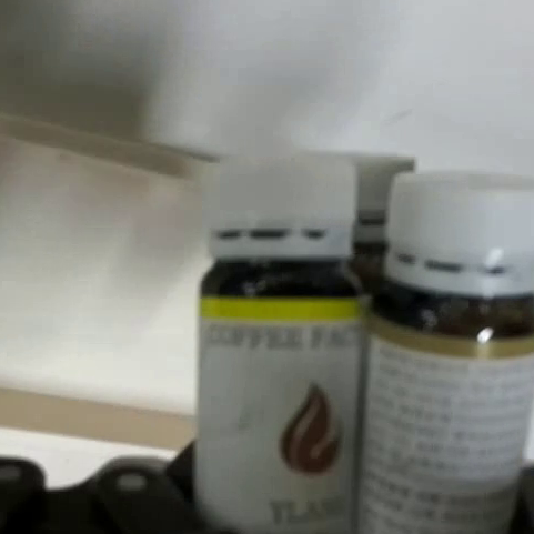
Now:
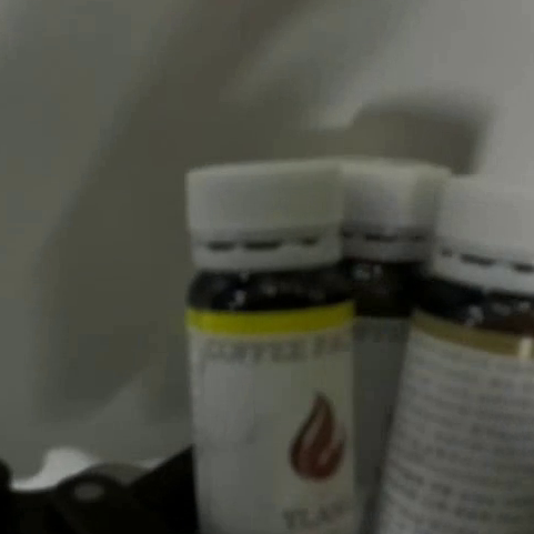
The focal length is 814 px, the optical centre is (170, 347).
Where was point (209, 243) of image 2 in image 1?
moved
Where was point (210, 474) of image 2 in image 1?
on the gripper
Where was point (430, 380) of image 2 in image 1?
moved
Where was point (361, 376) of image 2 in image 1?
moved
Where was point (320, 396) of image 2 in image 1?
moved
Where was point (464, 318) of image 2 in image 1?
moved
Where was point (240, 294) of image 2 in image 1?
moved
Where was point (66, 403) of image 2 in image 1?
out of view
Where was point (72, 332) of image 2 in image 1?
out of view
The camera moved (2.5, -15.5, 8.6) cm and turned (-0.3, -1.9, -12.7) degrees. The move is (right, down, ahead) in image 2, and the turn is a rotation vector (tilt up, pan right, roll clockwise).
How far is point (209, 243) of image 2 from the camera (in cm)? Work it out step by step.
In image 1: it moved, so can't triangulate
Depth ≈ 10.6 cm
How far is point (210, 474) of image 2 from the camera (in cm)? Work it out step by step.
In image 1: it moves with the camera, so can't triangulate
Depth ≈ 11.1 cm
